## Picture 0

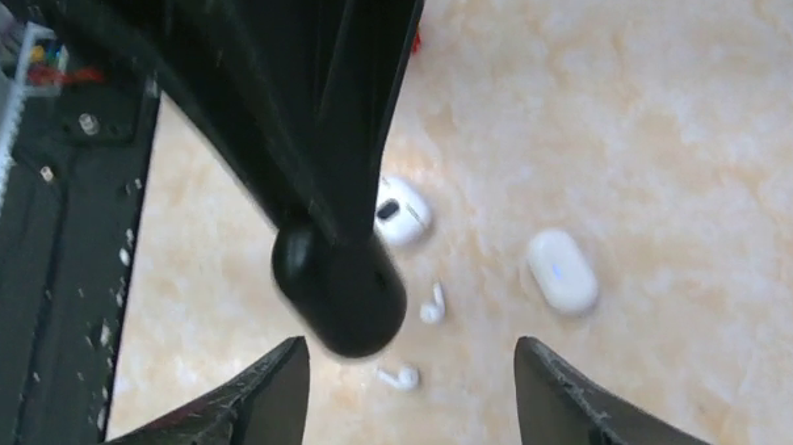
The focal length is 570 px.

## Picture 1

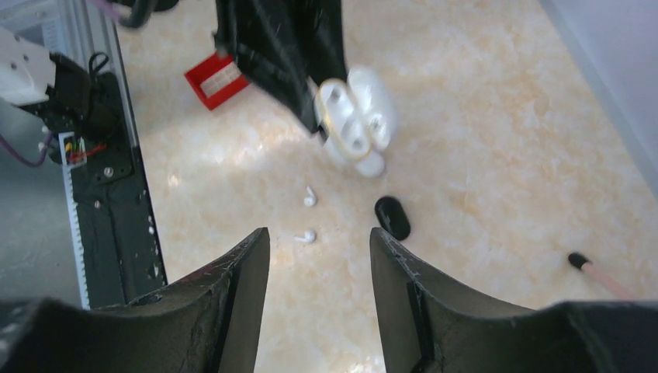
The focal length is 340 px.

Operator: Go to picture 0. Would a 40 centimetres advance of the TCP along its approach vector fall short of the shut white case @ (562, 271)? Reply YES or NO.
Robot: NO
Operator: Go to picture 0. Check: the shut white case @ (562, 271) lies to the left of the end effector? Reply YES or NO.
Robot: NO
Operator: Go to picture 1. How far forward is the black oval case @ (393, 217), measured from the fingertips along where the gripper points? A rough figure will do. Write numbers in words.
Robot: nineteen centimetres
